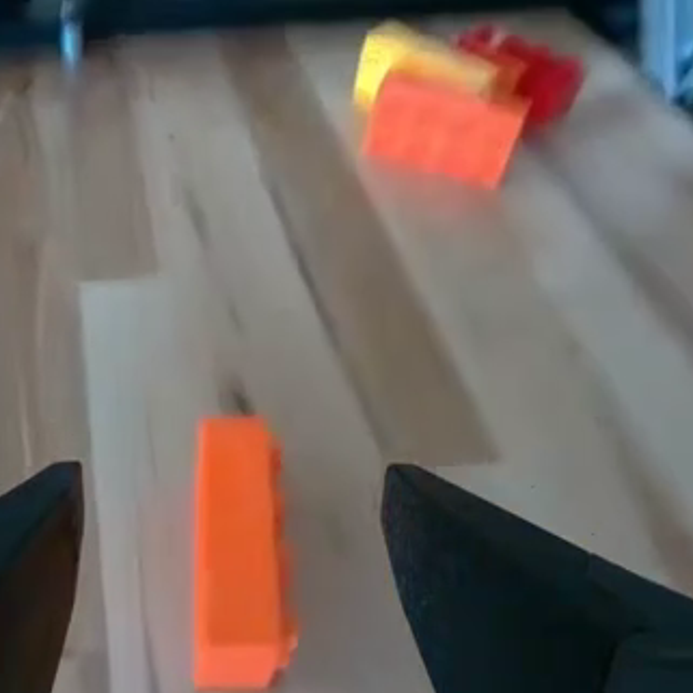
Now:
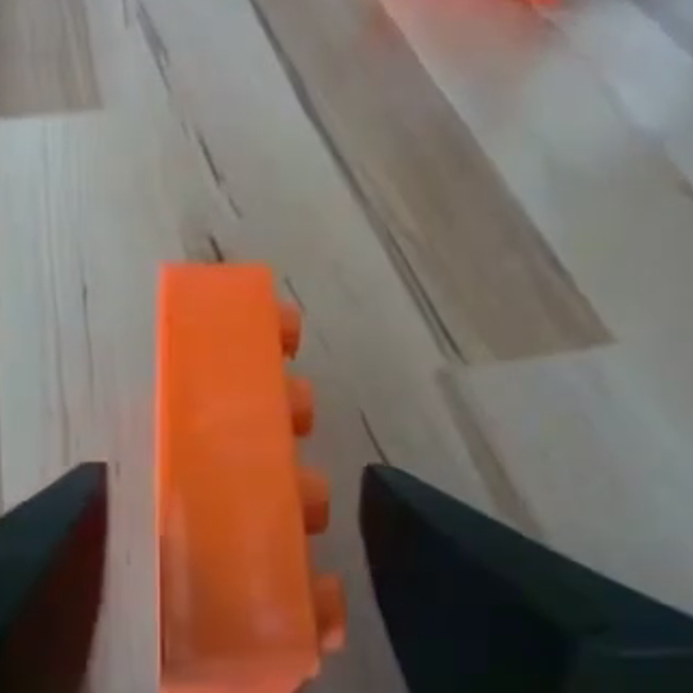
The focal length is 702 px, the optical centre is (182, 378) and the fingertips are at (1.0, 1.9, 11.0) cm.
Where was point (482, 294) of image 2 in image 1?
[417, 423]
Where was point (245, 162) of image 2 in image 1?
[259, 322]
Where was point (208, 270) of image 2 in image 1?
[233, 430]
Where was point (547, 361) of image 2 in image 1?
[456, 470]
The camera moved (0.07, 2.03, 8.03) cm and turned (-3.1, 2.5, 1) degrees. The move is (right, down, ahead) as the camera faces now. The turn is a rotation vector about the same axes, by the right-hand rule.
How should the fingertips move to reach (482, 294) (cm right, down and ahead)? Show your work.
In image 1: (417, 423)
Lens distortion: small
With the camera's turn undone = (417, 423) rotated by (3.1, -2.5, -1) degrees = (383, 381)
Parallax in x = 383 - 482 = -99 px
Pixels from centre = 383 - 182 = 201 px
Depth = (focal length × move right - pixels from centre × move ahead) / parallax = (702 × 0.07 - 201 × 8.03) / (-99) = (49.14 - 1614.03) / (-99) = -1564.89 / (-99) = 15.8 cm
Right of the camera = (x - centre x) × depth / focal length = (482 - 182) × 15.8 / 702 = 6.8 cm
Down from the camera = (y - centre y) × depth / focal length = (294 - 378) × 15.8 / 702 = -1.9 cm
From the fingertips = (right, down, depth) - fingertips = (6.8, -1.9, 15.8) - (1.0, 1.9, 11.0) = (5.8, -3.8, 4.8) cm
Is that point where the fingertips would close? no
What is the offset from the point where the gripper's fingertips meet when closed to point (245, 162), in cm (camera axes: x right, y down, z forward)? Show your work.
In image 1: (259, 322)
Lens distortion: small
With the camera's turn undone = (259, 322) rotated by (3.1, -2.5, -1) degrees = (227, 283)
Parallax in y = 283 - 162 = 121 px
Pixels from centre = 283 - 378 = -95 px
Depth = (focal length × move down - pixels from centre × move ahead) / parallax = (702 × 2.03 - (-95) × 8.03) / 121 = (1425.06 - (-762.85)) / 121 = 2187.91 / 121 = 18.1 cm
Right of the camera = (x - centre x) × depth / focal length = (245 - 182) × 18.1 / 702 = 1.6 cm
Down from the camera = (y - centre y) × depth / focal length = (162 - 378) × 18.1 / 702 = -5.6 cm
From the fingertips = (right, down, depth) - fingertips = (1.6, -5.6, 18.1) - (1.0, 1.9, 11.0) = (0.6, -7.5, 7.1) cm
Is that point where the fingertips would close? no
